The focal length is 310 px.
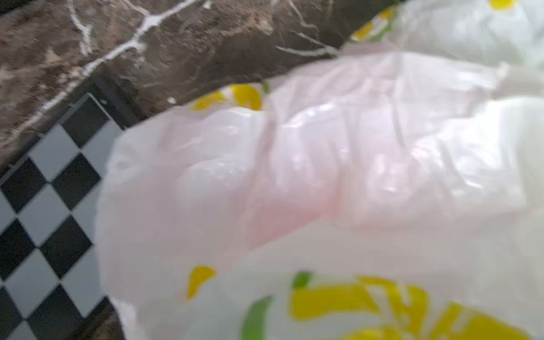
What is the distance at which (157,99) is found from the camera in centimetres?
30.0

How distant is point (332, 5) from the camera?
26.8cm

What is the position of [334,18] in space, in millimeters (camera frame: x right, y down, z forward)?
(57, -130, 266)

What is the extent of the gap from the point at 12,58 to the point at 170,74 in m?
0.174

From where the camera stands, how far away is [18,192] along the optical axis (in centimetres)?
28.2

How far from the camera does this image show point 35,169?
282 mm

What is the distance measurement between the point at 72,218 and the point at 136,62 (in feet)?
0.458

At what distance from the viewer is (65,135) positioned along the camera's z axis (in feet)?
0.921

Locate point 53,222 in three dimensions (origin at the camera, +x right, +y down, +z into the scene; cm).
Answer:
(-16.0, 3.5, 26.8)

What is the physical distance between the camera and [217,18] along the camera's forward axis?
0.299 metres

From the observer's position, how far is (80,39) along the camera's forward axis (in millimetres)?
336

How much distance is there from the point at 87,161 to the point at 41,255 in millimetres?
70

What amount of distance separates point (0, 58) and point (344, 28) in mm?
349

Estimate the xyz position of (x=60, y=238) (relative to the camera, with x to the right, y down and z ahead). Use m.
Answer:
(-0.152, 0.045, 0.264)

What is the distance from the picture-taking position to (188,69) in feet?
0.973

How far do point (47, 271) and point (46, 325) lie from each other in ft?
0.109

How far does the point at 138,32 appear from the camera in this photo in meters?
0.320

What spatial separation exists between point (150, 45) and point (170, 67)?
33 millimetres
